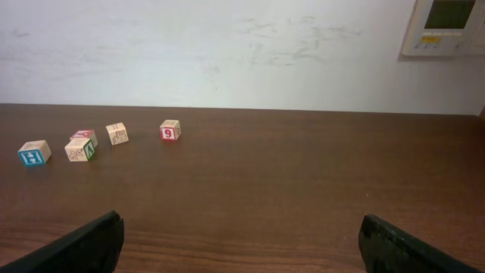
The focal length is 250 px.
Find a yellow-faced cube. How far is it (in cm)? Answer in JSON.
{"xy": [117, 129], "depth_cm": 46.4}
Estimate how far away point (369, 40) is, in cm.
53.7
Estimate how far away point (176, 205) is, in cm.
33.8
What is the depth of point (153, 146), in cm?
46.9
